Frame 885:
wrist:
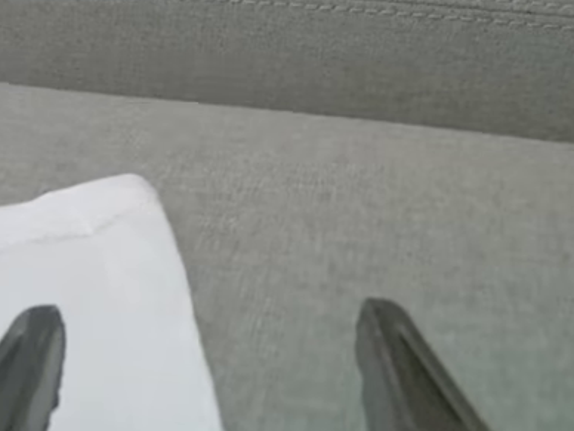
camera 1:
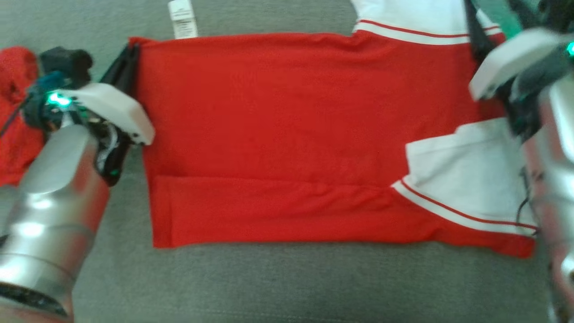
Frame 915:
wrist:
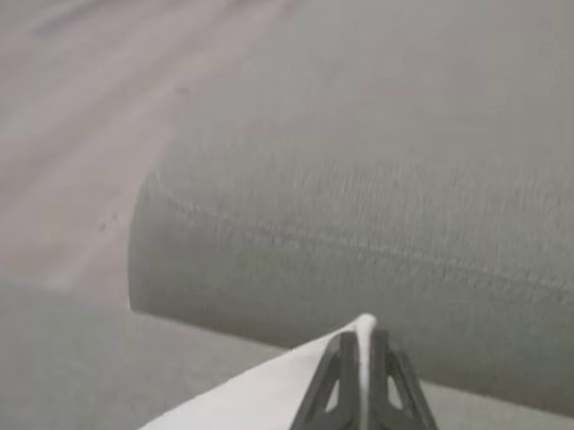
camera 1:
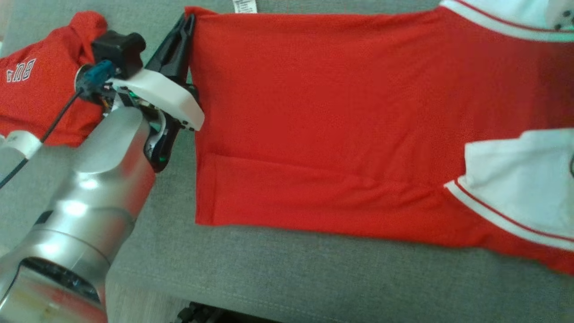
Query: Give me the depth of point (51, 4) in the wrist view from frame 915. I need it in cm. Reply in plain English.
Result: The depth of point (51, 4) in the wrist view from frame 915 is 171.6 centimeters.
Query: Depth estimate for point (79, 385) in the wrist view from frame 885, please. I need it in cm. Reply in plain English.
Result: From the lens, point (79, 385) in the wrist view from frame 885 is about 13.4 centimeters away.
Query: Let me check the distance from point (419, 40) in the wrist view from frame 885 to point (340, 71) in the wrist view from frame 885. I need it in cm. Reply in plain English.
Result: The direct distance between point (419, 40) in the wrist view from frame 885 and point (340, 71) in the wrist view from frame 885 works out to 3.5 centimeters.
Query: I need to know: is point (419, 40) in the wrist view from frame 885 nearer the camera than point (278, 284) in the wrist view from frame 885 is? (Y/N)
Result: N
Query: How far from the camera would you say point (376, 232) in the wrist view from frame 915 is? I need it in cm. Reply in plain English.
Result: In camera coordinates, point (376, 232) in the wrist view from frame 915 has a depth of 29.7 centimeters.
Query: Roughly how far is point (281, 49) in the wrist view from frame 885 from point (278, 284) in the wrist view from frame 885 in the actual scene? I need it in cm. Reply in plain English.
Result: Measured point to point, point (281, 49) in the wrist view from frame 885 and point (278, 284) in the wrist view from frame 885 are 20.2 centimeters apart.
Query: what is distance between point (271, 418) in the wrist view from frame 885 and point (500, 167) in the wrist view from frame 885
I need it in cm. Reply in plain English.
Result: From point (271, 418) in the wrist view from frame 885 to point (500, 167) in the wrist view from frame 885 it is 9.8 centimeters.
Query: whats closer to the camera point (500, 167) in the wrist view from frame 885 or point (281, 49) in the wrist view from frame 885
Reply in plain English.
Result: Between point (281, 49) in the wrist view from frame 885 and point (500, 167) in the wrist view from frame 885, the nearer to the camera turns out to be point (500, 167) in the wrist view from frame 885.
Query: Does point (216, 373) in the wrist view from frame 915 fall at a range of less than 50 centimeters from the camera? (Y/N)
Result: Y
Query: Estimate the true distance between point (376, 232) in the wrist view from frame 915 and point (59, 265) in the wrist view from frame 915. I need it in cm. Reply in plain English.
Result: The distance separating point (376, 232) in the wrist view from frame 915 and point (59, 265) in the wrist view from frame 915 is roughly 63.5 centimeters.
